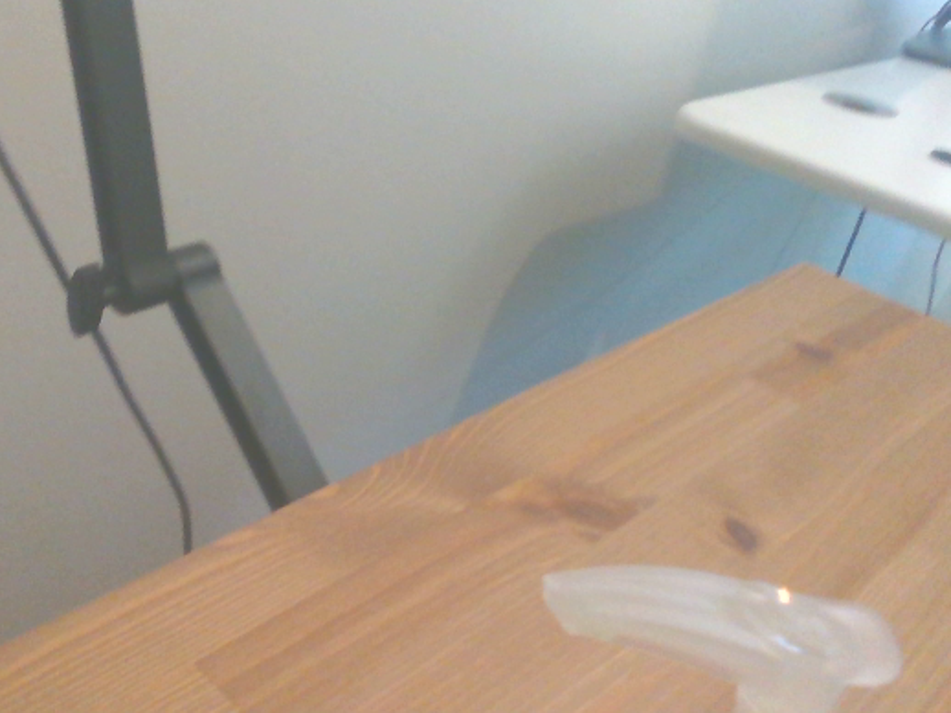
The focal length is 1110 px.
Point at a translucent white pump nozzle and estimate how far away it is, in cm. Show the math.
Pixel: (731, 623)
Edges: (551, 611), (898, 673)
Span in pixels = √((898 - 551)² + (673 - 611)²) = 352 px
Actual span ≈ 12.6 cm
Distance = focal length · actual span / span in pixels = 1110 · 12.6 / 352 = 39.7 cm
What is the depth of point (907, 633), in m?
0.420
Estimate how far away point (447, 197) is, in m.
0.888
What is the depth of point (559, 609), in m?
0.402
